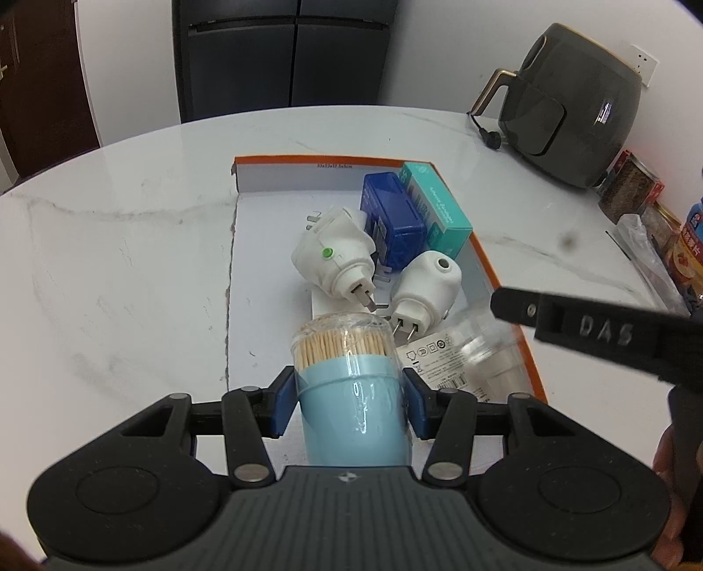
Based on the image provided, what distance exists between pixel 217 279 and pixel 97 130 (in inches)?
43.55

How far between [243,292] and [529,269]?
28.8 cm

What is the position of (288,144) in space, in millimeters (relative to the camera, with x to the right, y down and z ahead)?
(-80, -202, 385)

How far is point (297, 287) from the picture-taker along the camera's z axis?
254 millimetres

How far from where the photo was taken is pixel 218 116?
101.7cm

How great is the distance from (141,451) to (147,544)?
28mm

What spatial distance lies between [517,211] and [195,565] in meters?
0.456

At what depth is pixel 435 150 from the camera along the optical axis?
0.441m

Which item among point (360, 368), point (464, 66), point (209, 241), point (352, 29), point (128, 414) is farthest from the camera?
point (352, 29)

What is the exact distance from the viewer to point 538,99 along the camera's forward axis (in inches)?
17.27

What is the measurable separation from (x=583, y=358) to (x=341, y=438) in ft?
0.894

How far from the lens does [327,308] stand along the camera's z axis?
24.4 centimetres

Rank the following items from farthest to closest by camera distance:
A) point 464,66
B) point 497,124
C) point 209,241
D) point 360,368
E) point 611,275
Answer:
point 464,66, point 497,124, point 611,275, point 209,241, point 360,368

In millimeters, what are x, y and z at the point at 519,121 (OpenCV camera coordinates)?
(324, -349, 505)

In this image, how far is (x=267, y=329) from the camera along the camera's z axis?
22.9cm

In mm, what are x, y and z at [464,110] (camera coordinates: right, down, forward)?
(384, -649, 930)

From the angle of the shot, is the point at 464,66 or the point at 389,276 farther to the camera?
the point at 464,66

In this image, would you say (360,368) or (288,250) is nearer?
(360,368)

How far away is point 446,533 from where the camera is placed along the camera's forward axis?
0.044 m

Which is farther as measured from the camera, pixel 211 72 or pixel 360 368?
pixel 211 72

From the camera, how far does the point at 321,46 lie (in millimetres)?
942

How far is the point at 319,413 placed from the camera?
0.121m

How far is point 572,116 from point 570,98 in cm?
3.4
